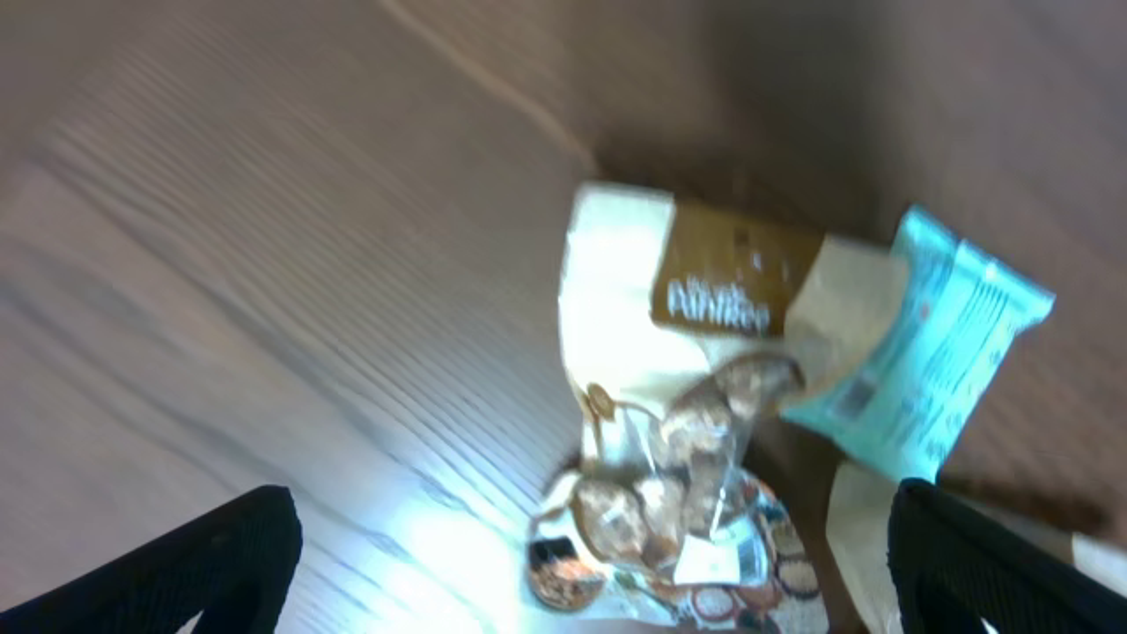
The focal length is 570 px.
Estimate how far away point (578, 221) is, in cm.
27.1
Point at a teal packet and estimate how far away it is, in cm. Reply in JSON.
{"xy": [893, 412], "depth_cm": 29.3}
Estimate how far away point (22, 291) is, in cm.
32.4
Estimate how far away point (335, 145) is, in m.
0.327
